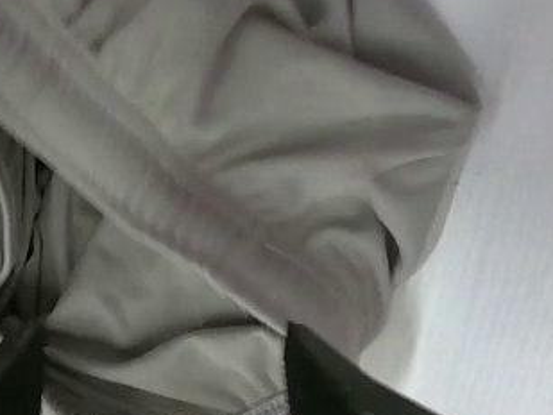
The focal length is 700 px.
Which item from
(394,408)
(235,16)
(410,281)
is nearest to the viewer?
(394,408)

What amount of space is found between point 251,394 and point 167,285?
0.166 ft

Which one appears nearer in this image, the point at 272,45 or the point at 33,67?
the point at 33,67

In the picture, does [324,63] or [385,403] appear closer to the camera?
[385,403]

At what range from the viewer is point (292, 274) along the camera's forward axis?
228 mm

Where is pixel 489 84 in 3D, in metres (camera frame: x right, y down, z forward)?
(0.065, -0.038, 0.231)

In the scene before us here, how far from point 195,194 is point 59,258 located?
0.081 meters

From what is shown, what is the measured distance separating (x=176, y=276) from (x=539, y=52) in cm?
13.9

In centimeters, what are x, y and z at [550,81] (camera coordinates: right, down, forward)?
(8.1, -3.7, 22.6)

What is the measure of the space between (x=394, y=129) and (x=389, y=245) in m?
0.040

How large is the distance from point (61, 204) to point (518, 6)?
0.560ft

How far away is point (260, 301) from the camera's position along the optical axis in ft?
0.724

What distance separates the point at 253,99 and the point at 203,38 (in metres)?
0.025

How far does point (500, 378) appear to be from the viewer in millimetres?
251

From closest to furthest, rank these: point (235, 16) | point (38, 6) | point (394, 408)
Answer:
point (394, 408) < point (38, 6) < point (235, 16)

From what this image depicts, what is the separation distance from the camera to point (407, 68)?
0.779 ft

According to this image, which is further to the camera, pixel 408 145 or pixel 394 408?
pixel 408 145

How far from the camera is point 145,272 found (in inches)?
10.27

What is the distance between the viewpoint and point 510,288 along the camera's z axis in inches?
9.59

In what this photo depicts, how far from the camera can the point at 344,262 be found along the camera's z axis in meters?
0.237

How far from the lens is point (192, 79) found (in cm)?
22.3

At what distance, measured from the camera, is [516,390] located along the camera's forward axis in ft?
0.822

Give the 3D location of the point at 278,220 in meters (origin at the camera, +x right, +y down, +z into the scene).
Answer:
(0.000, 0.005, 0.233)
